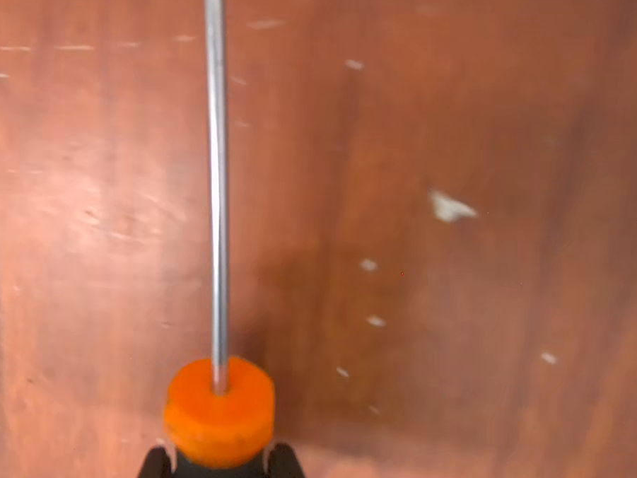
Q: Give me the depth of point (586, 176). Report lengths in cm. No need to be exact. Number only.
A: 10
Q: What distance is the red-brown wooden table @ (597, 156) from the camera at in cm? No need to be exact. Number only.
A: 10
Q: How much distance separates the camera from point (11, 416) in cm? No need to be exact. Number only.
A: 12
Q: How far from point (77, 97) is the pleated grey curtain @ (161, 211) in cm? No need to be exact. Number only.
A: pleated grey curtain not found
